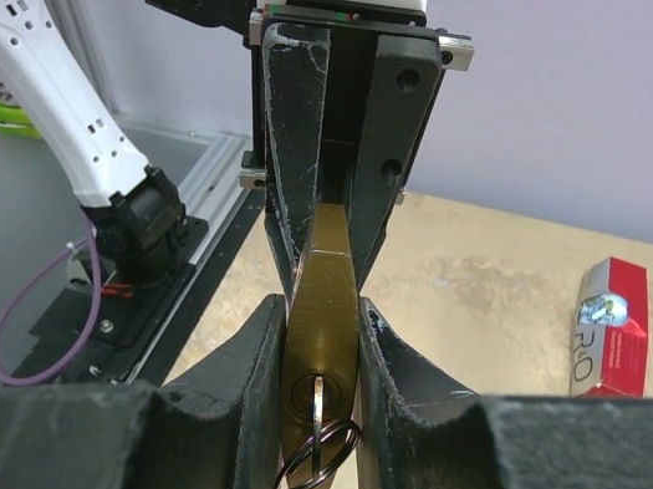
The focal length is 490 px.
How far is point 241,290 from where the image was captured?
585mm

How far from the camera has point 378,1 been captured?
169 mm

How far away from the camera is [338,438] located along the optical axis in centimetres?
10.1

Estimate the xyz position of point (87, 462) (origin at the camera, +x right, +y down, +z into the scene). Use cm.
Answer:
(-1.7, 1.5, 3.4)

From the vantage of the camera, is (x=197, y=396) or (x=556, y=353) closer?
(x=197, y=396)

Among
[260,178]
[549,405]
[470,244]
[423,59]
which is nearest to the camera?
[549,405]

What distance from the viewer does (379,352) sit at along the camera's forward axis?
3.82 inches

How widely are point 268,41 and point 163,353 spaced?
44.4 cm

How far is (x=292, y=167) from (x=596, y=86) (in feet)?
1.746

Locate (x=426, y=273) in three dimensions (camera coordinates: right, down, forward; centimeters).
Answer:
(12.3, 3.5, 60.8)

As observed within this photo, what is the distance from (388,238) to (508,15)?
0.963 feet

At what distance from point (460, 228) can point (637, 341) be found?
247mm

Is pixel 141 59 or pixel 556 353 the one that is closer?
pixel 556 353

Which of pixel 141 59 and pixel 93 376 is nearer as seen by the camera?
pixel 93 376

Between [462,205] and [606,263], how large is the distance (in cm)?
19.8

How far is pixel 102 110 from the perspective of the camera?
1.452 feet

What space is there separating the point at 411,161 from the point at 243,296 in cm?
42.7

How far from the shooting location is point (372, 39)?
0.163 m

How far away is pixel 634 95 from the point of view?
558mm

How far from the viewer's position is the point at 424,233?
0.653m

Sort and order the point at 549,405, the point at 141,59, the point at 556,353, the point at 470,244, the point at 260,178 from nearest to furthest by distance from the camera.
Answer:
the point at 549,405 → the point at 260,178 → the point at 556,353 → the point at 470,244 → the point at 141,59

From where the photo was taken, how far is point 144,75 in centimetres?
75.0

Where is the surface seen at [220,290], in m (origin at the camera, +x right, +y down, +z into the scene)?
(-0.126, 0.055, 0.584)
